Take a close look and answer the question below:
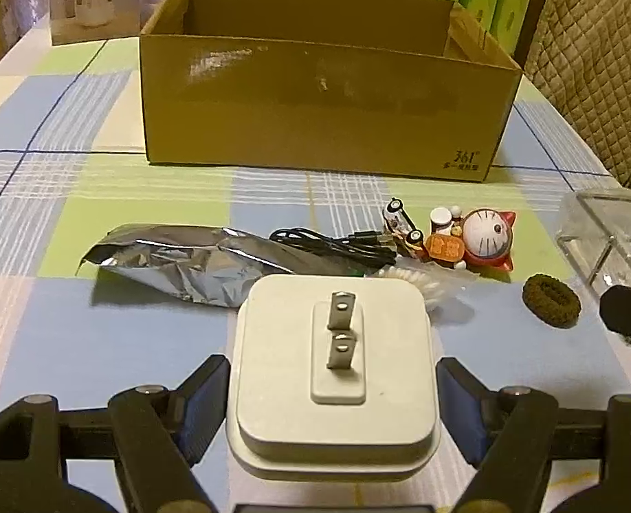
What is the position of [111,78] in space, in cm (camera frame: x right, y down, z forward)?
(-25.1, -21.6, 56.5)

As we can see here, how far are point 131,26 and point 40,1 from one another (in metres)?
1.069

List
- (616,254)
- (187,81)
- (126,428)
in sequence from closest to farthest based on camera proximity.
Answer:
(126,428)
(616,254)
(187,81)

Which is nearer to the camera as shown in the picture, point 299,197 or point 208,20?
point 299,197

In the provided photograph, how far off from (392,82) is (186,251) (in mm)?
225

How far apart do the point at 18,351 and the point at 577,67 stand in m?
0.984

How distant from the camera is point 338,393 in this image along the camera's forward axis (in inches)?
5.03

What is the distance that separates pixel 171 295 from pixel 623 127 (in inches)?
40.32

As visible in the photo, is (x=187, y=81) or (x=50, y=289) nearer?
(x=50, y=289)

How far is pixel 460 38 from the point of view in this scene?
531 mm

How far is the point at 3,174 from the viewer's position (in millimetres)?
419

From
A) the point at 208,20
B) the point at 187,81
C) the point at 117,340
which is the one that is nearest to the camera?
the point at 117,340

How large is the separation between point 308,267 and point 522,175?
0.320 meters

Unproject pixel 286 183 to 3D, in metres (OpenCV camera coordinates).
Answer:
(-0.026, -0.066, 0.457)

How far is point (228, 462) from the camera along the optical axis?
265 millimetres

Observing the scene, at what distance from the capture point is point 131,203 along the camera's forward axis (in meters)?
0.414

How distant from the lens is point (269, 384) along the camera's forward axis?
5.18 inches

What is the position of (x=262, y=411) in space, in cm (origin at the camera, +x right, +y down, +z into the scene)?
(-1.4, 3.9, 12.6)

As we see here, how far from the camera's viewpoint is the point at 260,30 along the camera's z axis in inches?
22.11

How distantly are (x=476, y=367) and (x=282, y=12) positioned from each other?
44.5cm

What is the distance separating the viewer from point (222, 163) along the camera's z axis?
0.458m

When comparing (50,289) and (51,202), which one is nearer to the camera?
(50,289)

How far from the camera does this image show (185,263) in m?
0.313
